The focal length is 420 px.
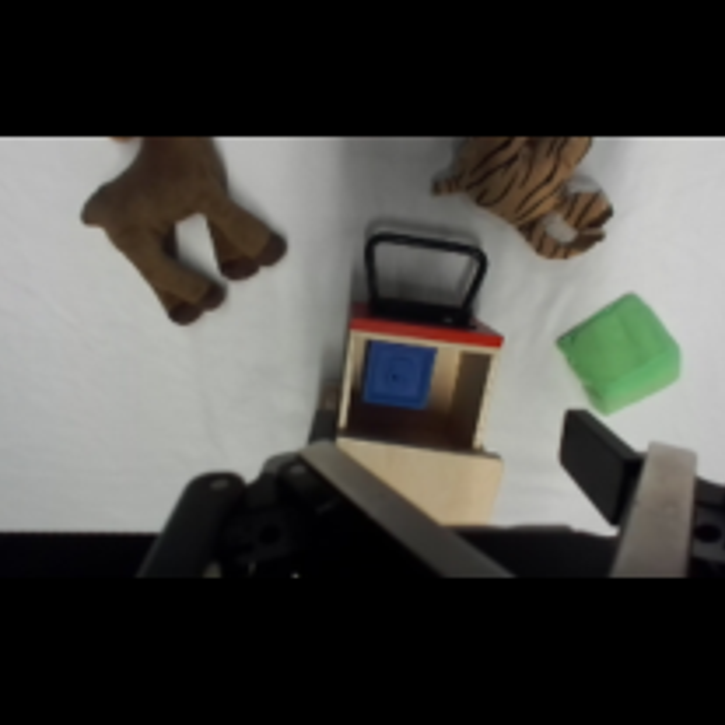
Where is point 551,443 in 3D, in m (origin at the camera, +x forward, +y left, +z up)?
(0.456, -0.204, -0.087)

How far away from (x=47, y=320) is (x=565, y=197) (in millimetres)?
470

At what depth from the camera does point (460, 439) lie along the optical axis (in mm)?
378

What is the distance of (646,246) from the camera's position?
380 mm

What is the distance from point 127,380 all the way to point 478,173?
1.239ft

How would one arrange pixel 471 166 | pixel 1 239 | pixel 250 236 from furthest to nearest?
pixel 1 239 → pixel 250 236 → pixel 471 166

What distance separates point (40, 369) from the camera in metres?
0.425

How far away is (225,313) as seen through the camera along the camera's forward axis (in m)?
0.404

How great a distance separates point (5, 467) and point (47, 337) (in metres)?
0.173

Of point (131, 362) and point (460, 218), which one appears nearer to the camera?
point (460, 218)

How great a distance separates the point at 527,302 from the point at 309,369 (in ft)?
0.720

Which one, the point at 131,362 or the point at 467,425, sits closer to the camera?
the point at 467,425

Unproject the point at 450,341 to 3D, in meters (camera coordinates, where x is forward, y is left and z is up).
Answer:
(0.323, -0.067, 0.016)

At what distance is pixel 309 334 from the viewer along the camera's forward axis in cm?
41.2

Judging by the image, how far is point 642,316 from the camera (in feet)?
1.258

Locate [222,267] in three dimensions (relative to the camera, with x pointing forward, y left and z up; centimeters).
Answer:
(36.5, 12.0, 8.2)

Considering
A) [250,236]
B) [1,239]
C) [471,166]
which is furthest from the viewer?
[1,239]

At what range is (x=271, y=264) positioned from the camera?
367 mm

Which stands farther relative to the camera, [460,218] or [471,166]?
[460,218]

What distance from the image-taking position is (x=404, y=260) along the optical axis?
386 millimetres

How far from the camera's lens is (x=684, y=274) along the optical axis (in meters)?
0.389

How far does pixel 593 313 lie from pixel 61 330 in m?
0.511

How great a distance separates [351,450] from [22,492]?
0.409m
